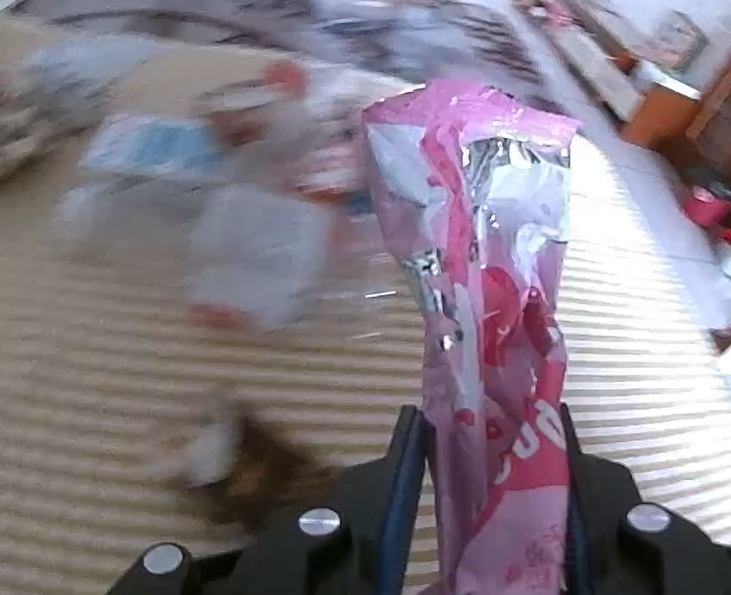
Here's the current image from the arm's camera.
**Question:** How much distance separates the camera from the spot at pixel (x=649, y=258), in mm? Leave out the unit.
**Answer:** 384

**Question:** Estimate the camera's range to the spot at pixel (x=477, y=391). Report lengths in mm. Leave out the unit.
**Answer:** 91

**Question:** Please report how much more distance separates the camera from the spot at pixel (x=332, y=146) than from the spot at pixel (x=595, y=556). Report lengths in mm. Leave out the unit.
**Answer:** 159

**Question:** Find the distance between the spot at pixel (x=454, y=584) and the spot at pixel (x=727, y=256). Report lengths in mm. Leave out the unit.
**Answer:** 2312

**Question:** Distance from camera to the spot at pixel (x=675, y=426): does it exceed 500 millimetres? True or false?
**Answer:** False

**Question:** Which is further into the scene, the spot at pixel (x=727, y=256) or the spot at pixel (x=454, y=584)?
**Answer:** spot at pixel (x=727, y=256)

